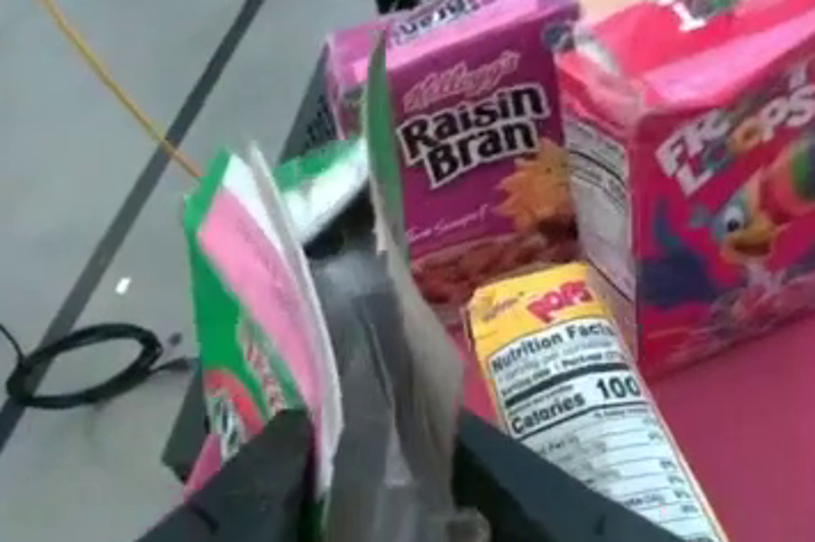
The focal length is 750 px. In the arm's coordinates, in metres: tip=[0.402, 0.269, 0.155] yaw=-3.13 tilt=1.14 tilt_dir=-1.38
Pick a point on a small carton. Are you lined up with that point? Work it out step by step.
Small carton: pixel (258, 320)
Where the gripper would land if it went straight down: (369, 433)
Gap right in the picture ≈ -0.010 m
Gap up in the picture ≈ 0.009 m
Picture right, in the arm's axes = (cos(yaw), sin(yaw)) = (cos(-3.13), sin(-3.13)) = (-1.000, -0.012)
Picture up, in the arm's axes = (-sin(yaw), cos(yaw)) = (0.012, -1.000)
Move = gap right × picture right + gap up × picture up = -0.010 × (-1.000, -0.012) + 0.009 × (0.012, -1.000) = (0.010, -0.009) m
Goal = tip + move = (0.402, 0.269) + (0.010, -0.009) = (0.412, 0.260) m
Distance to move = √(0.010² + (-0.009)²) = 0.013 m
Lined up (within 0.02 m)? 0.013 < 0.02, so yes
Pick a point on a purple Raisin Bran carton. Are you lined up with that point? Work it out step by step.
Purple Raisin Bran carton: pixel (471, 102)
Where the gripper would land if it went straight down: (369, 433)
Gap right in the picture ≈ 0.028 m
Gap up in the picture ≈ 0.136 m
Picture right, in the arm's axes = (cos(yaw), sin(yaw)) = (cos(-3.13), sin(-3.13)) = (-1.000, -0.012)
Picture up, in the arm's axes = (-sin(yaw), cos(yaw)) = (0.012, -1.000)
Move = gap right × picture right + gap up × picture up = 0.028 × (-1.000, -0.012) + 0.136 × (0.012, -1.000) = (-0.026, -0.136) m
Goal = tip + move = (0.402, 0.269) + (-0.026, -0.136) = (0.376, 0.133) m
Distance to move = √((-0.026)² + (-0.136)²) = 0.138 m
Lined up (within 0.02 m)? 0.138 ≥ 0.02, so no
